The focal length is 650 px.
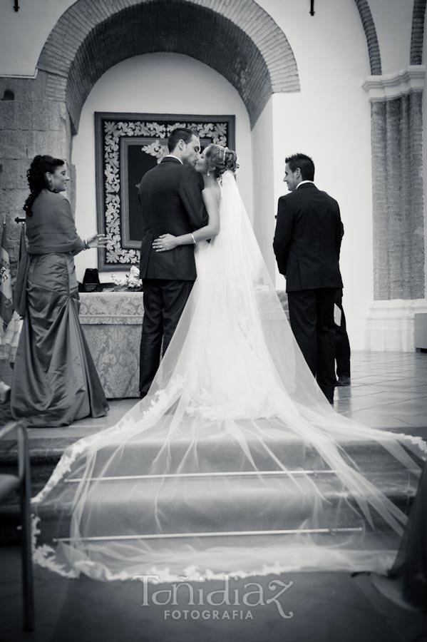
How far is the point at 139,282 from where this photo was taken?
5.91m

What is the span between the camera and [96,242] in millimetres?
3980

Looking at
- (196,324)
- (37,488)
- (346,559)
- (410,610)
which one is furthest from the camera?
(196,324)

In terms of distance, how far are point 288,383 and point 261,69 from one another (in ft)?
21.4

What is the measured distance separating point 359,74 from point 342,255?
254cm

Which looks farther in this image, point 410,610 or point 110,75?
point 110,75

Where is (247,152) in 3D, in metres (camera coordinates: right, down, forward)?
(0.54, -2.69, 10.38)

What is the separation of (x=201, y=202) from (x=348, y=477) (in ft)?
6.17

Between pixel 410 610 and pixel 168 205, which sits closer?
pixel 410 610

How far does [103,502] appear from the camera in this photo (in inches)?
106

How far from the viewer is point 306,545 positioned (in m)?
2.52

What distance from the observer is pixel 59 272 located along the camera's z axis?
3854 mm

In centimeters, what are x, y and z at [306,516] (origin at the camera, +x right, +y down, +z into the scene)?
(39, 81, 271)

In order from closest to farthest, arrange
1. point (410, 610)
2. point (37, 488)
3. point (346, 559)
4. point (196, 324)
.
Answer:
point (410, 610), point (346, 559), point (37, 488), point (196, 324)

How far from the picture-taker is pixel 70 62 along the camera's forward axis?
8445 mm

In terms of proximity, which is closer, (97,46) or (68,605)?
(68,605)

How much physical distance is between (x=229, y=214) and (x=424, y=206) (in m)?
5.66

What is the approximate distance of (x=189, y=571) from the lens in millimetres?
2312

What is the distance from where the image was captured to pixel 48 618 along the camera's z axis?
2010mm

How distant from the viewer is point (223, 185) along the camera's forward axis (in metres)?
3.96

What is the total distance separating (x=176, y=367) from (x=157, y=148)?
704cm

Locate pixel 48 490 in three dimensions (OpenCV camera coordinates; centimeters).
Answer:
(-72, 74, 284)

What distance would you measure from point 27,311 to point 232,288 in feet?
4.02
